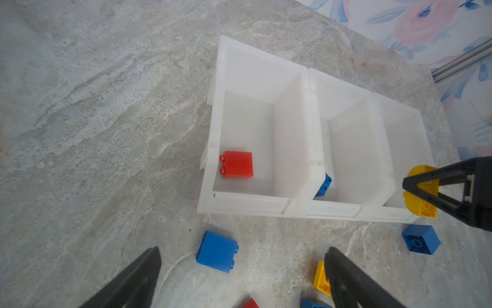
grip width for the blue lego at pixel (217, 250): 4 cm.
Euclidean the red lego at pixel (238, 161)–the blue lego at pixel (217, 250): 10 cm.
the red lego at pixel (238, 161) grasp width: 4 cm.
